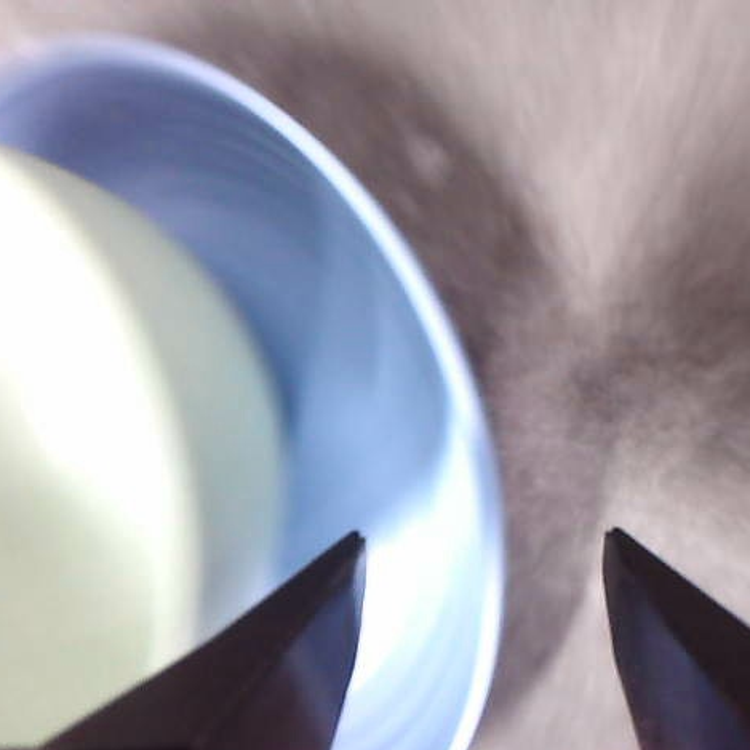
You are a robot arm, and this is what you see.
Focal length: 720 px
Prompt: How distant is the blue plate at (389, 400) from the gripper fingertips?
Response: Approx. 4.2 cm.

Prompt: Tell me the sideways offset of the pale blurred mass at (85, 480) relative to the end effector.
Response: Left: 7.8 cm.

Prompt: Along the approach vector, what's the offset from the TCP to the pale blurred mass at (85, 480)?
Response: Approx. 2.1 cm.

